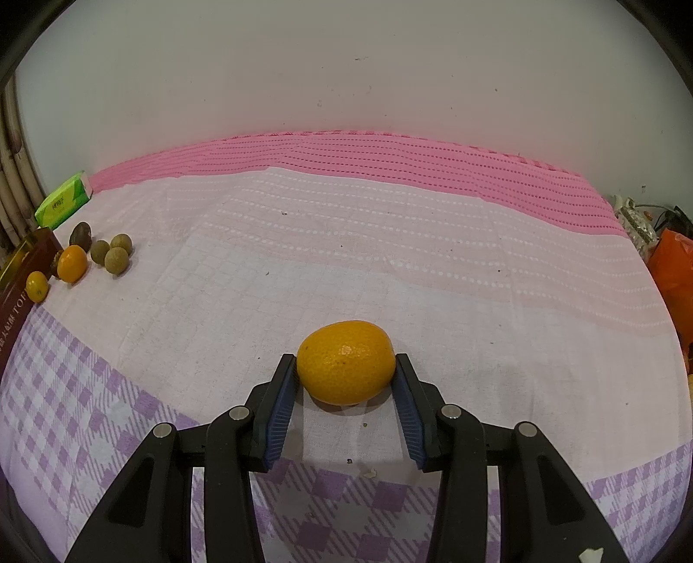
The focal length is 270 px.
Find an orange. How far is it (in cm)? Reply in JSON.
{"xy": [345, 362], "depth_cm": 9.9}
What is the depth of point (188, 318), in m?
0.142
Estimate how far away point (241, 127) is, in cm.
36.6
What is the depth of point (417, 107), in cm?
30.1
